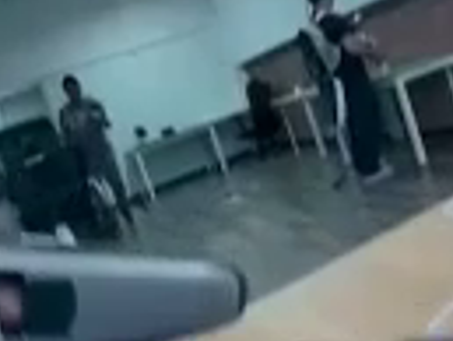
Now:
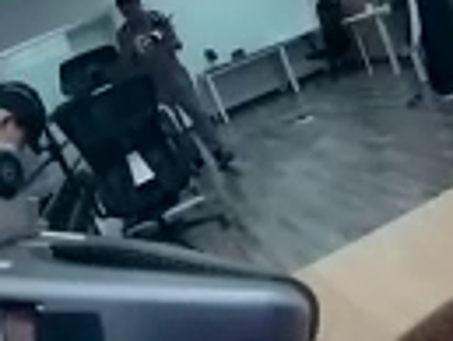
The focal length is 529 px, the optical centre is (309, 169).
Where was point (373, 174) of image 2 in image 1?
[296, 251]
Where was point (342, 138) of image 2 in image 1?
[267, 218]
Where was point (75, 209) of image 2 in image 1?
hidden
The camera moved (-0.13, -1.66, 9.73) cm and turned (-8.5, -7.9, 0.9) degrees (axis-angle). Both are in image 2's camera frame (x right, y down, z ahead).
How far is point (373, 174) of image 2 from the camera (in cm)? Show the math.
Same point in image 1: (296, 251)
Lens distortion: small
With the camera's turn undone = (296, 251) rotated by (8.5, 7.9, -0.9) degrees = (370, 172)
Disparity in x = 370 − 373 = -3 px, too small to triangulate
Estimated depth ≈ 293.2 cm
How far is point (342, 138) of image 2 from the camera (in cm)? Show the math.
Same point in image 1: (267, 218)
Lens distortion: small
With the camera's turn undone = (267, 218) rotated by (8.5, 7.9, -0.9) degrees = (340, 139)
Disparity in x = 340 − 342 = -2 px, too small to triangulate
Estimated depth ≈ 386.0 cm
